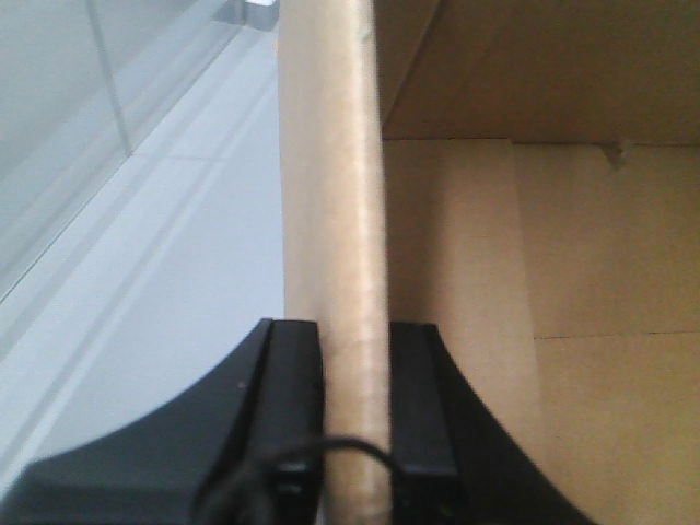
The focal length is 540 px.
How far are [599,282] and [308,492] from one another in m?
0.322

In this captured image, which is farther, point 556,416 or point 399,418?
point 556,416

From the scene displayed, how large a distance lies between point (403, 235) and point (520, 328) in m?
0.090

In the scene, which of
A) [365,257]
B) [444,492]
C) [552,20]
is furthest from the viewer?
[552,20]

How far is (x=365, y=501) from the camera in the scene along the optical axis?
0.264 feet

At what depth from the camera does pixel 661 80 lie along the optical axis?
30.7cm

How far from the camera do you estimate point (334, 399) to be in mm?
89

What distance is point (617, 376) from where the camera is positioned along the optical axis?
1.090 feet

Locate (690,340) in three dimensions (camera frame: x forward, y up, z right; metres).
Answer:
(0.346, -0.065, 0.224)

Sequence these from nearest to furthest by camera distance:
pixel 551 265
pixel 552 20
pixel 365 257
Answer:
pixel 365 257 → pixel 552 20 → pixel 551 265

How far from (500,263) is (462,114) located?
0.096 m

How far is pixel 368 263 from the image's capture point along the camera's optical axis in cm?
9.6

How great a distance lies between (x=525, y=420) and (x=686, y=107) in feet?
0.700

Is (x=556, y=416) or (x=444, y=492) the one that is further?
(x=556, y=416)

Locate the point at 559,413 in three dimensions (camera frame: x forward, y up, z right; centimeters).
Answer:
(32.0, -10.4, 13.1)

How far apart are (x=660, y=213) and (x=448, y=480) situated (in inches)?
14.24

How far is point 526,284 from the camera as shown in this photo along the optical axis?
339 mm

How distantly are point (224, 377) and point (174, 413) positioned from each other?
0.013 m

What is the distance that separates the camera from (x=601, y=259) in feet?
1.160

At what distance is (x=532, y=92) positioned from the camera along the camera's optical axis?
0.302m

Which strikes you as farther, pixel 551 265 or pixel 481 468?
pixel 551 265

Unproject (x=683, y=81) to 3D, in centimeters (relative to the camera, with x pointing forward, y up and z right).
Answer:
(30.7, 8.8, 19.5)

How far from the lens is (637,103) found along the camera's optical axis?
1.073 ft
